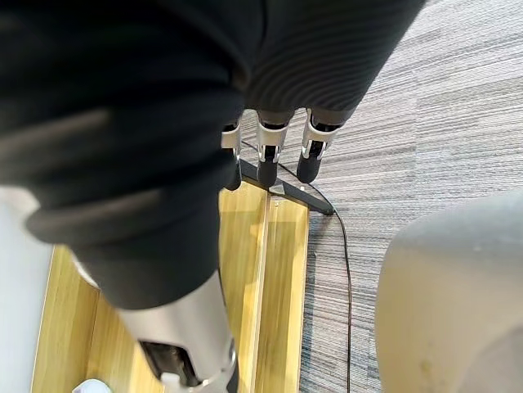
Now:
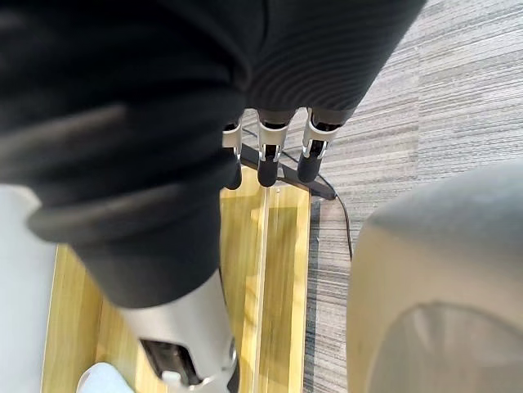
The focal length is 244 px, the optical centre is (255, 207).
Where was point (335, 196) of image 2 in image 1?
[333, 212]
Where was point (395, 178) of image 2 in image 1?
[393, 196]
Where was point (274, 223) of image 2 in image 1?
[273, 237]
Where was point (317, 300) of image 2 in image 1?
[313, 316]
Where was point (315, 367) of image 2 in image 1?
[309, 383]
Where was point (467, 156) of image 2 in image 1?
[463, 178]
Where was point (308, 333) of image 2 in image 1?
[304, 349]
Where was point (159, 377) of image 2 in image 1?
on the gripper
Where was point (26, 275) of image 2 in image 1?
[18, 287]
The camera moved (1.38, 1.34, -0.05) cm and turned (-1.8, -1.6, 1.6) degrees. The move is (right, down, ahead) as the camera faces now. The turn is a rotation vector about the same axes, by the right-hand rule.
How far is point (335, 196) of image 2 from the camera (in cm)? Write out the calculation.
Same point in image 1: (333, 212)
Lens distortion: small
With the camera's turn undone = (333, 212) rotated by (1.8, 1.6, -1.6) degrees = (341, 202)
Shift in x = 341 - 335 = 6 px, too small to triangulate
Estimated depth ≈ 60.4 cm
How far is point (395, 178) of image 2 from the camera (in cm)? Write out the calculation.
Same point in image 1: (393, 196)
Lens distortion: small
With the camera's turn undone = (393, 196) rotated by (1.8, 1.6, -1.6) degrees = (402, 184)
Shift in x = 402 - 395 = 7 px, too small to triangulate
Estimated depth ≈ 52.5 cm
